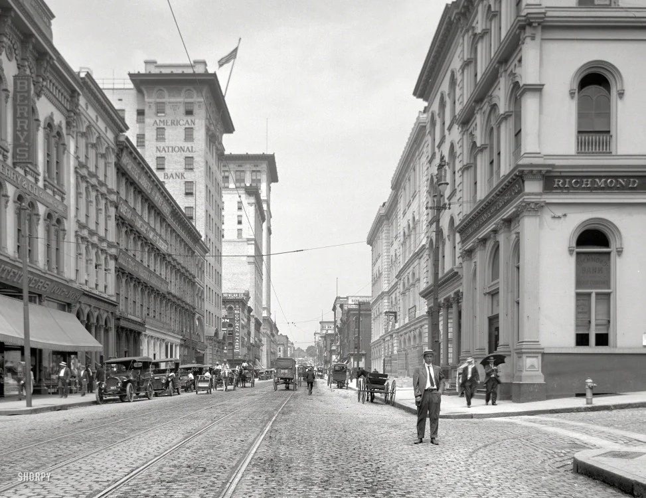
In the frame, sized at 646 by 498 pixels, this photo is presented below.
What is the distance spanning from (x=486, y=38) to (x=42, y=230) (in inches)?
880

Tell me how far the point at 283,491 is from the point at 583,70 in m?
21.3

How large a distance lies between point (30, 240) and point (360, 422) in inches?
834

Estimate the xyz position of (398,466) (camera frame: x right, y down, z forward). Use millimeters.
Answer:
(1079, 3127, 10484)

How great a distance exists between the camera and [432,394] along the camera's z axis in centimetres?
1319

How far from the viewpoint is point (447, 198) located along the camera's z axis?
40.8 m

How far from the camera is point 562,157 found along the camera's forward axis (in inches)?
982

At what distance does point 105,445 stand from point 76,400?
1825 cm

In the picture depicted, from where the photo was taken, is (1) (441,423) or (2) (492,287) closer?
(1) (441,423)

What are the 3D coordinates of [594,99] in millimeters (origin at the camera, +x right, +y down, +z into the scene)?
(9494, -5211, 25484)

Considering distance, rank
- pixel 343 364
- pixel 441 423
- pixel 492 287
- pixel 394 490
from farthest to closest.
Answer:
pixel 343 364, pixel 492 287, pixel 441 423, pixel 394 490

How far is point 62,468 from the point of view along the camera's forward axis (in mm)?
10094

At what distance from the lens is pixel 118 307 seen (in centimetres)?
4772

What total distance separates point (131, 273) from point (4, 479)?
42.9m

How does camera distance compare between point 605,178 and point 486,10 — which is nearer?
point 605,178

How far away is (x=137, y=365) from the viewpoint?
3491 cm

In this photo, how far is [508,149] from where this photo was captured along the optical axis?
27656mm

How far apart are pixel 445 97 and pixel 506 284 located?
17447mm

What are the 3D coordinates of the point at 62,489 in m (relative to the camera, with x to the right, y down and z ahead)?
(-3.00, 2.78, 8.41)

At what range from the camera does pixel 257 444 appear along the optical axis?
13.0 meters

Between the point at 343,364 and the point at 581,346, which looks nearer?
the point at 581,346

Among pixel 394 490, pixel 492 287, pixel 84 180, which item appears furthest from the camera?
pixel 84 180

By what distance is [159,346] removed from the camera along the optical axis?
6156 centimetres
